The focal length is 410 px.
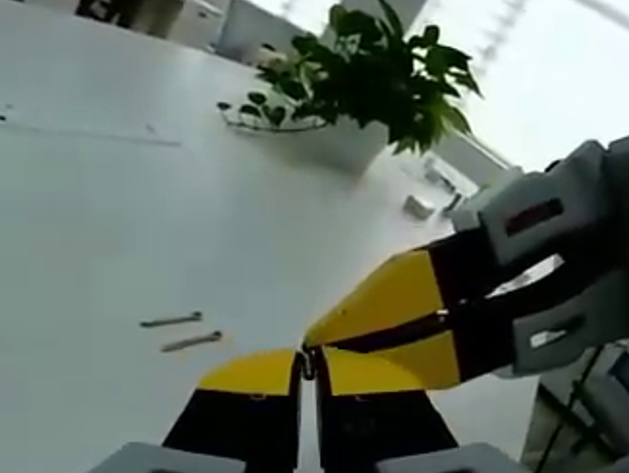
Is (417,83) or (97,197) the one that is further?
(417,83)

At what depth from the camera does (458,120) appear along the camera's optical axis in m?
0.768

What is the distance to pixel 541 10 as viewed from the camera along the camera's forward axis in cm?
200.3

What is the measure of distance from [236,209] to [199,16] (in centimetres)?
298.4

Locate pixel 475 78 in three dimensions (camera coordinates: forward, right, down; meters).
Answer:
(2.302, 1.037, -0.968)

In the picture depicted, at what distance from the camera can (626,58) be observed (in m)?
1.743

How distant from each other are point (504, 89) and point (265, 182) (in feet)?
7.203

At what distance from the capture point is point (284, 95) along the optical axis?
2.472ft

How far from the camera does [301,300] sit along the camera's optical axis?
40.3 cm

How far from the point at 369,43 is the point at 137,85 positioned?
48.3 centimetres

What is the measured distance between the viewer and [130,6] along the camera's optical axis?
3105 mm

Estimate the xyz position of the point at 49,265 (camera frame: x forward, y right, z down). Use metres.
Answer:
(0.254, -0.193, 0.029)

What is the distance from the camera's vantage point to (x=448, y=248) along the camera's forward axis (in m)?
0.129

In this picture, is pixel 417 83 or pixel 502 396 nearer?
pixel 502 396

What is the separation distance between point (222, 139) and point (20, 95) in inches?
12.90

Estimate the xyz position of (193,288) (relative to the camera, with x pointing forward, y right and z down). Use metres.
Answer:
(0.331, -0.100, 0.046)

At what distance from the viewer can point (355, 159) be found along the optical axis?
850 millimetres

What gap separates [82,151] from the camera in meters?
0.385

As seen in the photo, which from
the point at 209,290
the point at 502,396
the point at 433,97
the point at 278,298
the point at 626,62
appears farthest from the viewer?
the point at 626,62

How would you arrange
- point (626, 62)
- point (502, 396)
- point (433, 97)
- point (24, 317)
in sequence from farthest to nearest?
point (626, 62)
point (433, 97)
point (502, 396)
point (24, 317)

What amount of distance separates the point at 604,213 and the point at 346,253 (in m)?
0.414

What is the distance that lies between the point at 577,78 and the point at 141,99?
2.406 m

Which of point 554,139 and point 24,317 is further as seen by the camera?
point 554,139
